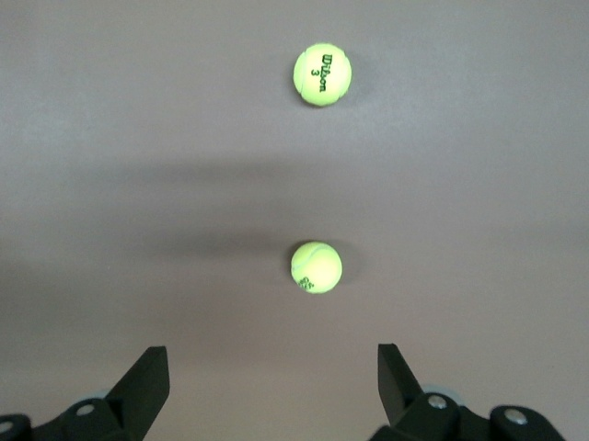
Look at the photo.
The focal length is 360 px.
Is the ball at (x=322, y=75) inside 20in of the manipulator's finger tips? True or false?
true
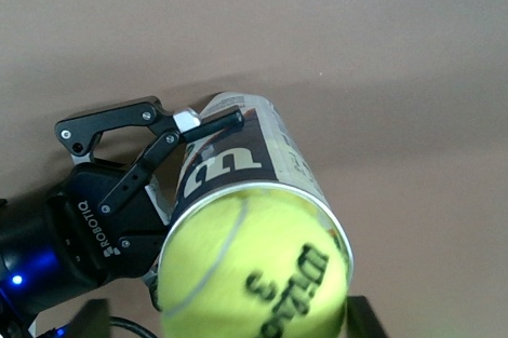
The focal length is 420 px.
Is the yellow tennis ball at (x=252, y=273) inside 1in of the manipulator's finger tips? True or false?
false
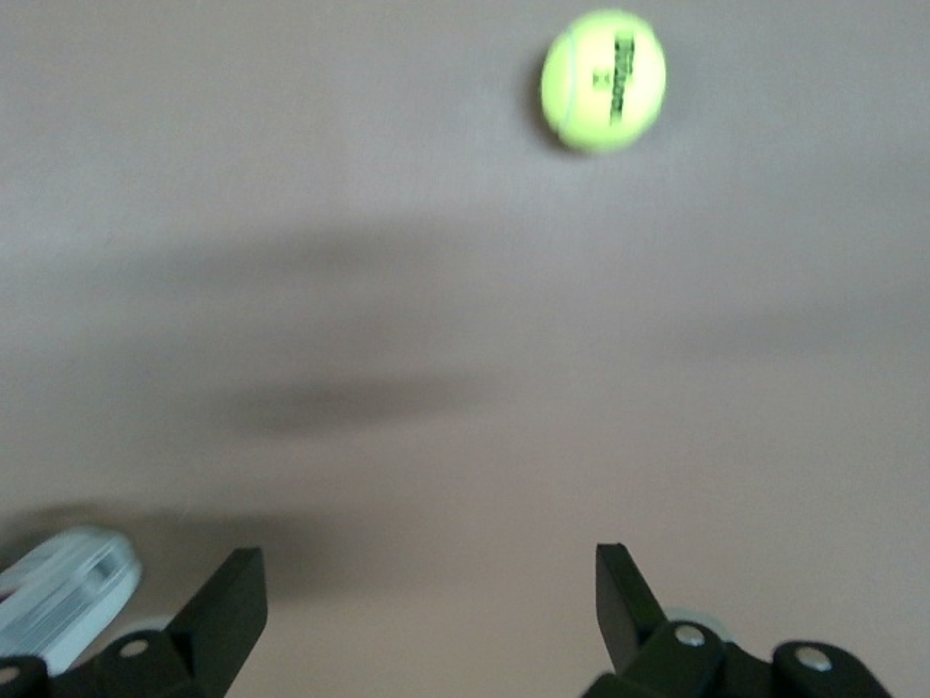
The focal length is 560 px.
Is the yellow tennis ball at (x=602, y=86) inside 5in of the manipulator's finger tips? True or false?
false
